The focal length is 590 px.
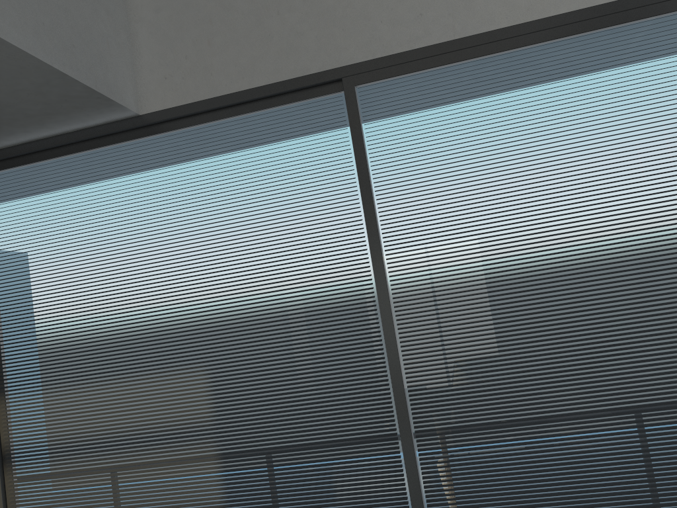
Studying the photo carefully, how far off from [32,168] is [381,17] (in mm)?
1833

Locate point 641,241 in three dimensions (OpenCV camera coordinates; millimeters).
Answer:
(1178, -50, 2279)

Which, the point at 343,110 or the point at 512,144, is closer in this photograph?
the point at 512,144

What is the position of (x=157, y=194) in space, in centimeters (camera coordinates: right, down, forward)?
(-84, -28, 271)

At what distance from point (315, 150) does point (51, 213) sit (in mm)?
1343

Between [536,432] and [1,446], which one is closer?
[536,432]

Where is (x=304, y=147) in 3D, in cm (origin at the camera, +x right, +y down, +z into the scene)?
(-15, -48, 261)

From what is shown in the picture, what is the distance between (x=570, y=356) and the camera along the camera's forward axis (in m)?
2.30

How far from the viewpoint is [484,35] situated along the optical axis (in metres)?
2.45

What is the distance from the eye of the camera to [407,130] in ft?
8.19

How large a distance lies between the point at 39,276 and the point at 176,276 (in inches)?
27.5

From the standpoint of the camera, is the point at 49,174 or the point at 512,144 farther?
the point at 49,174

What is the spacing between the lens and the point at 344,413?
247cm

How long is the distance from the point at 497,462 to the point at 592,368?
1.72 ft

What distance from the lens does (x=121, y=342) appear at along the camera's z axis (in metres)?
2.73

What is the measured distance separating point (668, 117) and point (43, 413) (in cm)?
301

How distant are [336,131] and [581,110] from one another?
101 centimetres

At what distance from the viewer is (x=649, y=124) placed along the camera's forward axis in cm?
230

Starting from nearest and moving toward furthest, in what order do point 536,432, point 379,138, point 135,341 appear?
point 536,432 < point 379,138 < point 135,341

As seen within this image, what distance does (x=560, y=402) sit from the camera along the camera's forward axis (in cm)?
230

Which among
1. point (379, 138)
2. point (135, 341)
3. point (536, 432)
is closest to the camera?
point (536, 432)

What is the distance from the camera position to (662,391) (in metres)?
2.23

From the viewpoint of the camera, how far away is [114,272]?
277cm
